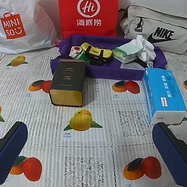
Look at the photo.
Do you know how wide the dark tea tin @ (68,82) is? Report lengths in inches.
3.0 inches
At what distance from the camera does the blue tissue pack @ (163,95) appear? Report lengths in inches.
13.0 inches
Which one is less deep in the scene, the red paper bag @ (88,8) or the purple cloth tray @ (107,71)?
The purple cloth tray
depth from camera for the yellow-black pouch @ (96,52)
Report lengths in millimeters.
514 millimeters
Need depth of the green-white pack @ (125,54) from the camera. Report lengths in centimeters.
46.6 centimeters
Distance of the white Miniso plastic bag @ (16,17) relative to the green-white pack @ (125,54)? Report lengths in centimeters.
38.3 centimeters
